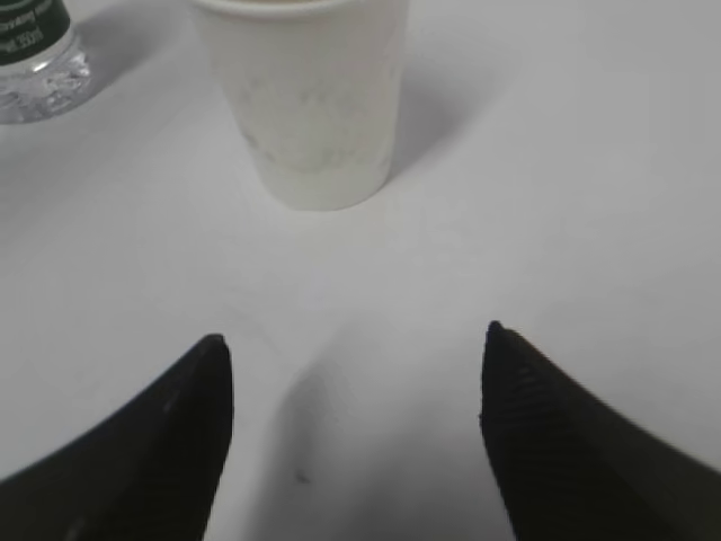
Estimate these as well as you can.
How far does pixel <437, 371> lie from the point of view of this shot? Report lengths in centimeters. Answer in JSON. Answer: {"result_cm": 17.7}
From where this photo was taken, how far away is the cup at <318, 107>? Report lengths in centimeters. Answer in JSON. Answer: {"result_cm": 16.0}
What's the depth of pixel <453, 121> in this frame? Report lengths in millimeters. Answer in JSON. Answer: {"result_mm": 254}
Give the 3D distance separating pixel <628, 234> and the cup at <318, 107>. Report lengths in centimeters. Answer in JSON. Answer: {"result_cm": 12.6}
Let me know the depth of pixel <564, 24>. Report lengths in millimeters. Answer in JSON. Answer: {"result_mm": 299}
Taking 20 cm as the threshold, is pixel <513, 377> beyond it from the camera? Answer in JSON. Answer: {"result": false}
